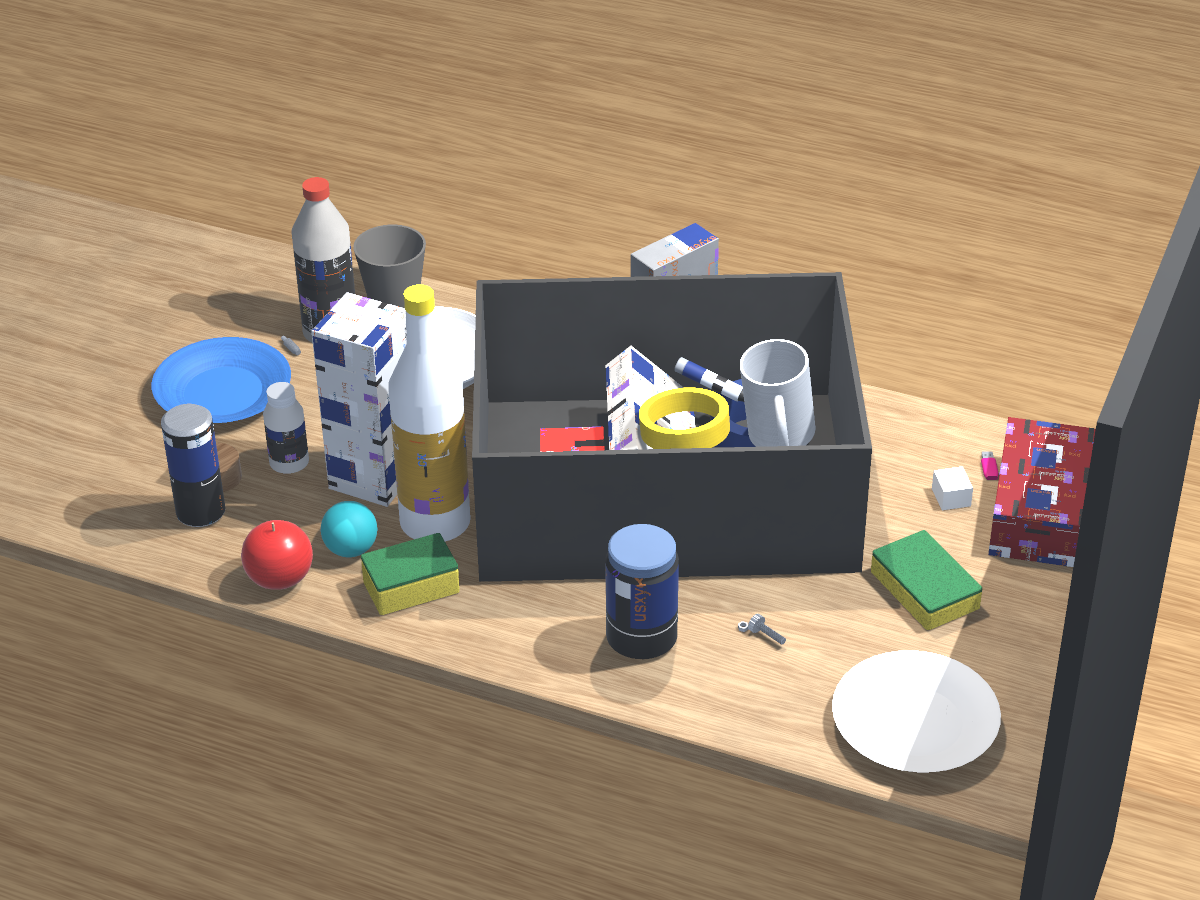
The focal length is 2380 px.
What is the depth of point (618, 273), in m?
4.01
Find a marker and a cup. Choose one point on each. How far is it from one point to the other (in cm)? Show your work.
Marker: at (709, 379), depth ~ 263.2 cm
Cup: at (390, 261), depth ~ 286.9 cm
Difference in the image plane ~ 40.2 cm
Depth difference = 286.9 - 263.2 = 23.7 cm
Total distance = sqrt(difference in the image plane**2 + depth difference**2) = sqrt(40.2**2 + 23.7**2) = 46.7 cm
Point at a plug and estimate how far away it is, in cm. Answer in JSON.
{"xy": [989, 466], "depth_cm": 261.1}
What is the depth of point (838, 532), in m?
2.46
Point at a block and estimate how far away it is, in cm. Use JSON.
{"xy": [952, 488], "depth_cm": 255.2}
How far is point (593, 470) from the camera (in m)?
2.39
